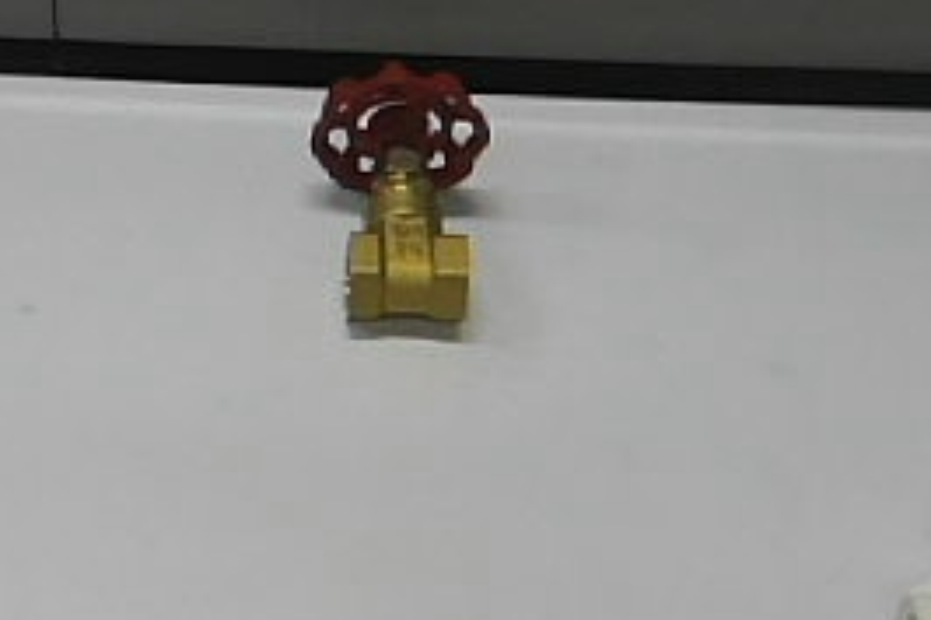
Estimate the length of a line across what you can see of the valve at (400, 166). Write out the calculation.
Physical size ≈ 7.1 cm
Opposite edges: (400, 64), (400, 313)
Apparent size = 313 - 64 = 249 px
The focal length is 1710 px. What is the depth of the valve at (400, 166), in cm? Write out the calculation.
Depth = focal length · physical size / apparent size = 1710 · 7.1 / 249 = 48.8 cm
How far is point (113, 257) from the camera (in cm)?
50.4
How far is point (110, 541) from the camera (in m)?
0.428
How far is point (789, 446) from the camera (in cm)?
46.8
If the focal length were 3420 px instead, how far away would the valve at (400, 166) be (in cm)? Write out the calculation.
Depth = focal length · physical size / apparent size = 3420 · 7.1 / 249 = 97.5 cm
